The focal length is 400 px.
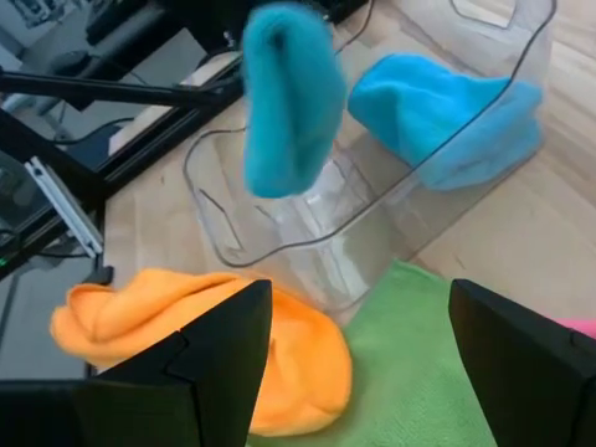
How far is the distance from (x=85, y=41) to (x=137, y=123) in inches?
14.03

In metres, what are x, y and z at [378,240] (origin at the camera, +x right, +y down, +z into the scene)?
(0.066, 0.014, 0.323)

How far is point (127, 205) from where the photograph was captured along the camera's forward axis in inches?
23.03

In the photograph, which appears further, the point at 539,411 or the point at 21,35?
the point at 21,35

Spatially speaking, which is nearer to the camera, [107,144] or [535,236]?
[535,236]

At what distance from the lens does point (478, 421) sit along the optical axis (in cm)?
17.9

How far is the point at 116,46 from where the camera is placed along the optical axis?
838 mm

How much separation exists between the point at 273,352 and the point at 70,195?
42.0 centimetres

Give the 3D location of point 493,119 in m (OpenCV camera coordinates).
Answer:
(0.128, -0.068, 0.252)

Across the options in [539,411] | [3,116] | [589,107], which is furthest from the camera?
[3,116]

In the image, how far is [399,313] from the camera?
271 millimetres

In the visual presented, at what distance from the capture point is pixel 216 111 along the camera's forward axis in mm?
586

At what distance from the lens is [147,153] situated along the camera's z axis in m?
0.60

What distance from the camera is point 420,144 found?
11.48 inches

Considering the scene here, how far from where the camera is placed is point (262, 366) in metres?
0.10

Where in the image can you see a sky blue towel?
(289, 106)

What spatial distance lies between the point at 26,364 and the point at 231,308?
244.9 cm

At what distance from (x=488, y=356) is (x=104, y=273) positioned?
0.50 meters
